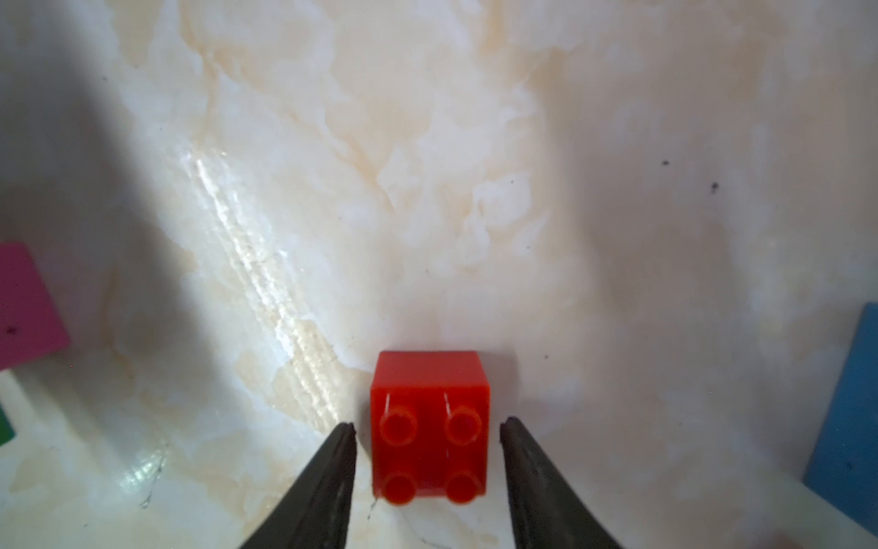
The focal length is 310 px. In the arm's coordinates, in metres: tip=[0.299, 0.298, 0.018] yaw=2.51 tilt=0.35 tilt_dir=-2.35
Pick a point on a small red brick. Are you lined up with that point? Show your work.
Small red brick: pixel (430, 390)
Going straight down, the gripper lands at: (431, 442)
Gap right in the picture ≈ -0.001 m
Gap up in the picture ≈ 0.022 m
Picture right, in the arm's axes = (cos(yaw), sin(yaw)) = (cos(2.51), sin(2.51)) = (-0.807, 0.590)
Picture up, in the arm's axes = (-sin(yaw), cos(yaw)) = (-0.590, -0.807)
Move = gap right × picture right + gap up × picture up = -0.001 × (-0.807, 0.590) + 0.022 × (-0.590, -0.807) = (-0.012, -0.018) m
New position = tip + move = (0.299, 0.298) + (-0.012, -0.018) = (0.287, 0.280) m
Length of the move = √((-0.012)² + (-0.018)²) = 0.022 m
Lined up (within 0.02 m)? 0.022 ≥ 0.02, so no
